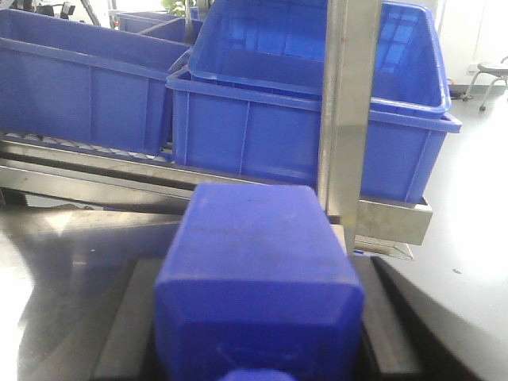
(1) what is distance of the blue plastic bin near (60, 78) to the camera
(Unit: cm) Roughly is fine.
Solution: It's about 69 cm away.
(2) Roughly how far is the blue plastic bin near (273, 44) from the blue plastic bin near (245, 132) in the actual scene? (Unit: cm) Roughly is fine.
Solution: They're about 32 cm apart.
